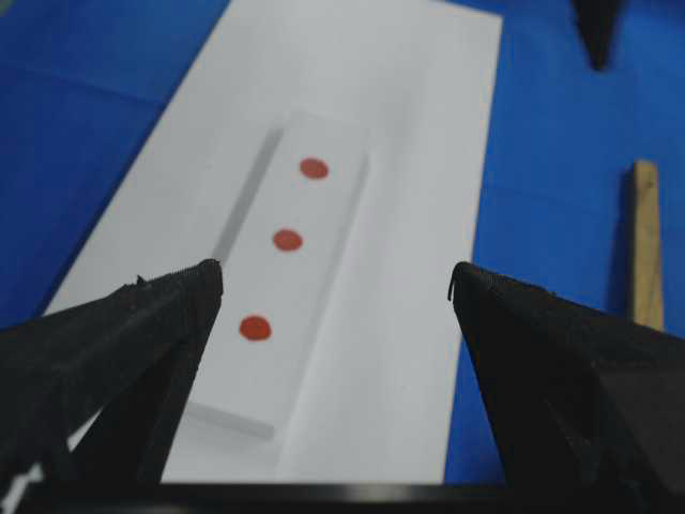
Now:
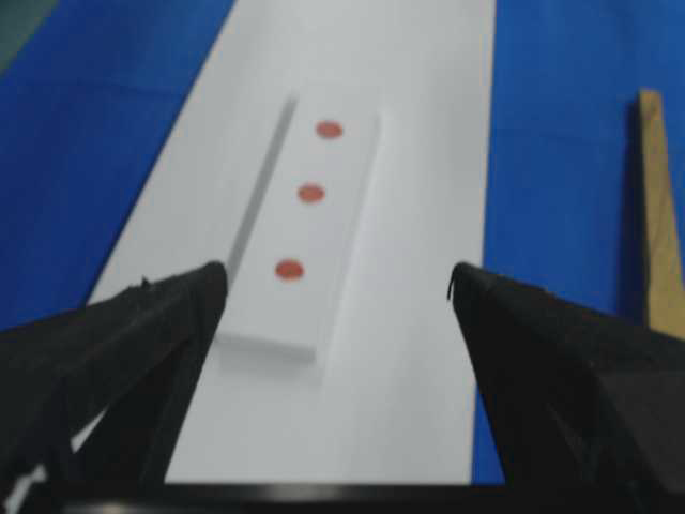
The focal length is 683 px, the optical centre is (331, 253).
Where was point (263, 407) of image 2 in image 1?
hidden
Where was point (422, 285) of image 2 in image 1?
[396, 355]
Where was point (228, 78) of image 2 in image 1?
[209, 94]
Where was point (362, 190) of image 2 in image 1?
[342, 240]
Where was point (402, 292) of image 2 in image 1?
[374, 362]
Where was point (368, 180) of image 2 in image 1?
[349, 228]
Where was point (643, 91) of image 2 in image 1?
[640, 161]
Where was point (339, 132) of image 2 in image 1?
[324, 173]
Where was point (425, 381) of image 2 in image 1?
[390, 467]
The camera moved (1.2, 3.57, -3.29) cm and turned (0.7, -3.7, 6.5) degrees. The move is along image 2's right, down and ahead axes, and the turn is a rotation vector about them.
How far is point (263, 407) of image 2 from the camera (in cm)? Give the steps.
Same point in image 1: hidden, so can't triangulate
Depth by eye ~ 35.0 cm
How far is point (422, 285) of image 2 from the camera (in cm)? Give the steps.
Same point in image 1: (396, 355)
Lens distortion: small
With the camera's turn undone = (396, 355) rotated by (-0.7, 3.7, -6.5) degrees = (453, 354)
Shift in y = 354 - 285 = 69 px
Pixels from centre = 354 - 253 = 101 px
Depth = (focal length * move down - pixels from centre * move ahead) / shift = (683 * 3.57 - 101 * (-3.29)) / 69 = (2438.31 - (-332.29)) / 69 = 2770.6 / 69 = 40.2 cm
